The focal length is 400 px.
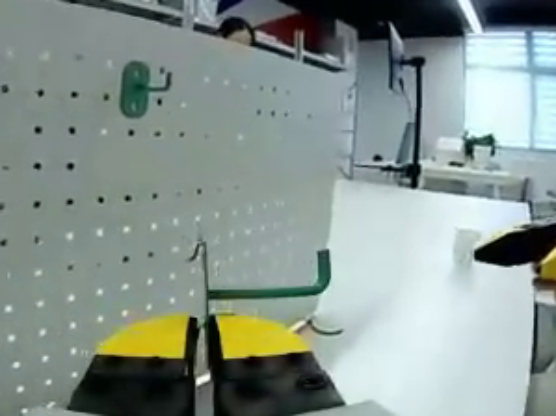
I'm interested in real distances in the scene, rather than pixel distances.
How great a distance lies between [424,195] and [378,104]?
3.88 meters

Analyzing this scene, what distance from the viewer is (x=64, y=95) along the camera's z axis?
0.749ft

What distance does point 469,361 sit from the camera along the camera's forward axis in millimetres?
483

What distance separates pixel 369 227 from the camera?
120.8 cm

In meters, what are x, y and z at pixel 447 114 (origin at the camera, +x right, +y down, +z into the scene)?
(2.586, -1.258, 5.411)

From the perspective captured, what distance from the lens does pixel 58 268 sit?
25.4 centimetres

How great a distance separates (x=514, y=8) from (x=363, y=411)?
5.98m

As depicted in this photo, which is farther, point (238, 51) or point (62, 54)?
point (238, 51)

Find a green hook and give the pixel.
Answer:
(272, 292)

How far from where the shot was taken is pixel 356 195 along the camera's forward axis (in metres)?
1.75

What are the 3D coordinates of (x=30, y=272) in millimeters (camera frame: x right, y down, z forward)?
(-169, 53, 236)

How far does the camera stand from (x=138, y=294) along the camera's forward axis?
0.32m

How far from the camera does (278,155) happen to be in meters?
0.44

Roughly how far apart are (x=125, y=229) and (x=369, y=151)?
17.829 feet

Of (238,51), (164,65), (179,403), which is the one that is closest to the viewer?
(179,403)

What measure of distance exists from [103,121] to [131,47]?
0.202 ft

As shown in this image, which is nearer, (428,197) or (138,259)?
(138,259)

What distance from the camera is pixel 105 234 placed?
0.28 metres
